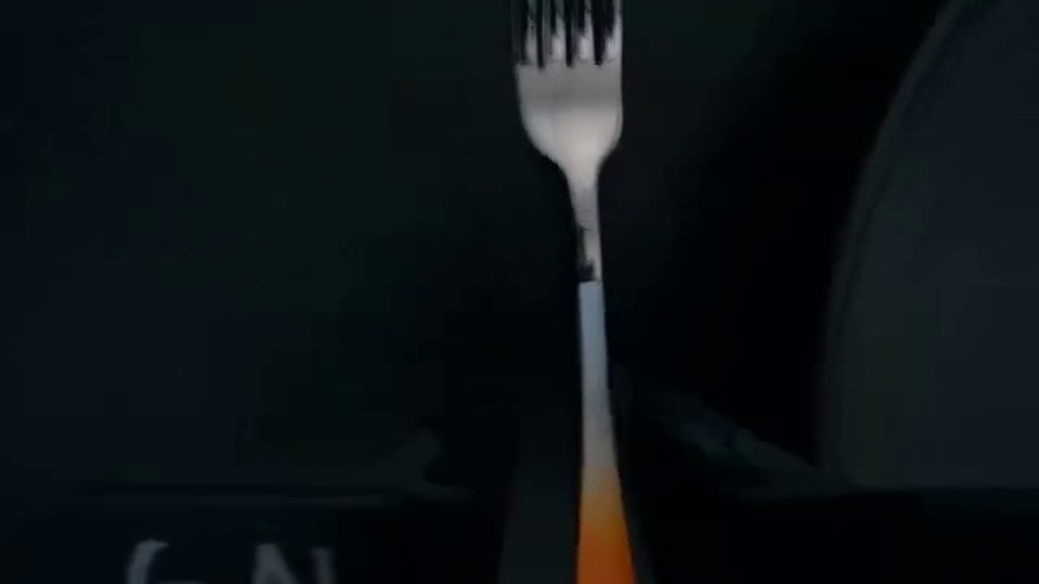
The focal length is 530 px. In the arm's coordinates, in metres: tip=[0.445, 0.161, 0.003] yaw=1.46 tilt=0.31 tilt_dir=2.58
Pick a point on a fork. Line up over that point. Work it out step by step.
Fork: at (572, 130)
Spot straight below the gripper: (570, 387)
Gap right in the image ≈ 0.000 m
Gap up in the image ≈ 0.053 m
Image right, in the arm's axes = (cos(yaw), sin(yaw)) = (cos(1.46), sin(1.46)) = (0.111, 0.994)
Image up, in the arm's axes = (-sin(yaw), cos(yaw)) = (-0.994, 0.111)
Move = gap right × image right + gap up × image up = 0.000 × (0.111, 0.994) + 0.053 × (-0.994, 0.111) = (-0.053, 0.006) m
Target = tip + move = (0.445, 0.161) + (-0.053, 0.006) = (0.392, 0.167) m
Distance to move = √((-0.053)² + 0.006²) = 0.053 m
Already lined up (within 0.02 m)? 0.053 ≥ 0.02, so no
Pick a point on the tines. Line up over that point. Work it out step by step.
Tines: at (569, 34)
Spot straight below the gripper: (570, 387)
Gap right in the image ≈ -0.001 m
Gap up in the image ≈ 0.071 m
Image right, in the arm's axes = (cos(yaw), sin(yaw)) = (cos(1.46), sin(1.46)) = (0.111, 0.994)
Image up, in the arm's axes = (-sin(yaw), cos(yaw)) = (-0.994, 0.111)
Move = gap right × image right + gap up × image up = -0.001 × (0.111, 0.994) + 0.071 × (-0.994, 0.111) = (-0.071, 0.007) m
Target = tip + move = (0.445, 0.161) + (-0.071, 0.007) = (0.374, 0.168) m
Distance to move = √((-0.071)² + 0.007²) = 0.071 m
Already lined up (within 0.02 m)? 0.071 ≥ 0.02, so no
